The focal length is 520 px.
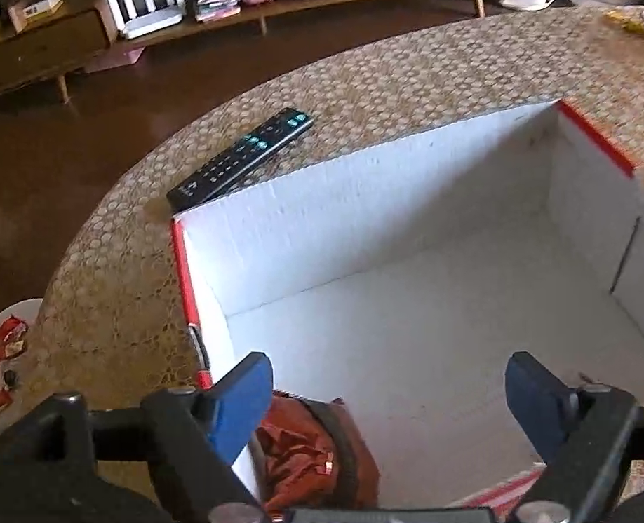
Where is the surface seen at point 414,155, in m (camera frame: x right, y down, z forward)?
(0.062, -0.071, 0.343)

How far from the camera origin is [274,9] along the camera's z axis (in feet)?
5.366

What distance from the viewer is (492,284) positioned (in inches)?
14.78

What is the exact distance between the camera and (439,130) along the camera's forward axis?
0.334 m

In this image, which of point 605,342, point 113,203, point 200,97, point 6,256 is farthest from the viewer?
point 200,97

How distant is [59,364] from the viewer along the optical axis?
399 mm

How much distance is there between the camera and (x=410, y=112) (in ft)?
1.765

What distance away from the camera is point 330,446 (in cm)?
26.1

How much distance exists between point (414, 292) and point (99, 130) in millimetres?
1548

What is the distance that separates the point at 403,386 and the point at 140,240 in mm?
283

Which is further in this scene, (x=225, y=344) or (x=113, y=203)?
(x=113, y=203)

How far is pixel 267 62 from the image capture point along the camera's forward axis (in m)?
1.689

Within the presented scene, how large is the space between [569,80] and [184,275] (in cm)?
49.6

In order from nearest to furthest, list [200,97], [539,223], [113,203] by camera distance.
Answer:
[539,223]
[113,203]
[200,97]

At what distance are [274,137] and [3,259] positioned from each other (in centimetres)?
118.4

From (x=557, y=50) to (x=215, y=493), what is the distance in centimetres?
68.2

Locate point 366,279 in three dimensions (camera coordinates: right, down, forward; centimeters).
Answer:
(3.4, 1.4, 39.9)

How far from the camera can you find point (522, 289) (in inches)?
14.49

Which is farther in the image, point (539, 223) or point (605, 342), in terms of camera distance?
point (539, 223)

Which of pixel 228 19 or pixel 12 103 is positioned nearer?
pixel 228 19

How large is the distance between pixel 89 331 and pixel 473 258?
32.2 cm

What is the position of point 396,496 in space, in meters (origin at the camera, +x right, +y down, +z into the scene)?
(0.042, 0.142, 0.293)

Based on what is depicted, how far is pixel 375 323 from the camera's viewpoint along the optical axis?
373 millimetres
